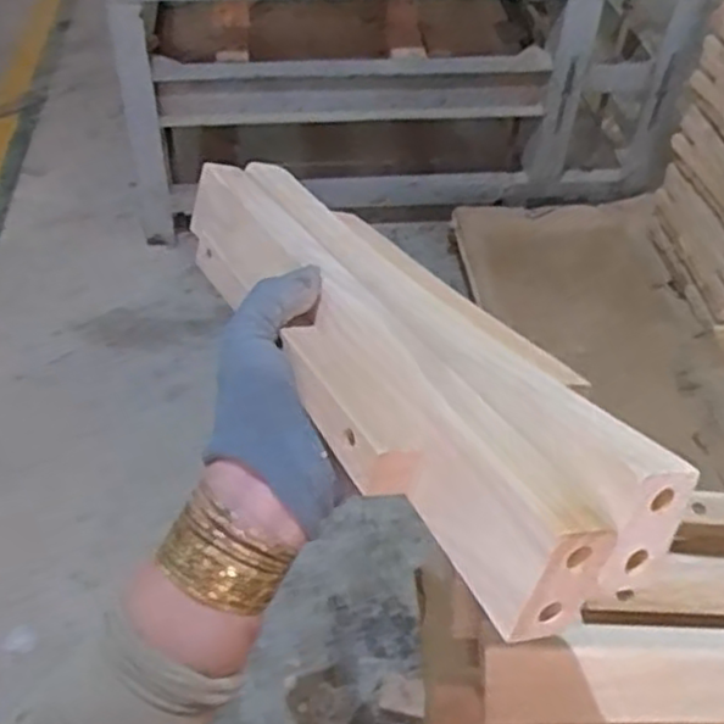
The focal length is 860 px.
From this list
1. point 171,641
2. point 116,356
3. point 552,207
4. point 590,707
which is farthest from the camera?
point 552,207

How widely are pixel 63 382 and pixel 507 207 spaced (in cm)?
121.3

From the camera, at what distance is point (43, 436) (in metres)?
1.872

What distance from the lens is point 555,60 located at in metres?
1.987

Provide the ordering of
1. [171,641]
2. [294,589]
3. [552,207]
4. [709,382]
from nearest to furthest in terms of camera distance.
[171,641] → [294,589] → [709,382] → [552,207]

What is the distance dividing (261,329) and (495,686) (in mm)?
241

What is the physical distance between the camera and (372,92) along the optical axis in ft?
6.613

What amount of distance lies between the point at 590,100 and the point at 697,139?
0.495 m

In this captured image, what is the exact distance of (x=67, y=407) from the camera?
6.306ft

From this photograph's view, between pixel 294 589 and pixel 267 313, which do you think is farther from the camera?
pixel 294 589

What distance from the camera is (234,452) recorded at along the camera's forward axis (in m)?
0.376

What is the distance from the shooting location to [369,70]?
199.6 centimetres

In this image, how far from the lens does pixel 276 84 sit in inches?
77.66

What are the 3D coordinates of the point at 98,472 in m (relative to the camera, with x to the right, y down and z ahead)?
(-0.557, 0.230, 1.805)

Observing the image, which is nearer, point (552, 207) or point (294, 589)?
point (294, 589)

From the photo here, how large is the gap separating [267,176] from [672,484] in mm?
373

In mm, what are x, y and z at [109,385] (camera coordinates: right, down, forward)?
(-581, 53, 1953)

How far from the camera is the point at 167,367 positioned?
198.4cm

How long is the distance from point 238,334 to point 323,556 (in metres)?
1.306

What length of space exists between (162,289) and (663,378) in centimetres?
119.8

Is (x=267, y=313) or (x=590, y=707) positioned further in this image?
(x=590, y=707)

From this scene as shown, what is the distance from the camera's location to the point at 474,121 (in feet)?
7.102

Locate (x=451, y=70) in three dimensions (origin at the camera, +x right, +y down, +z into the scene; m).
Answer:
(0.214, -0.703, 2.028)
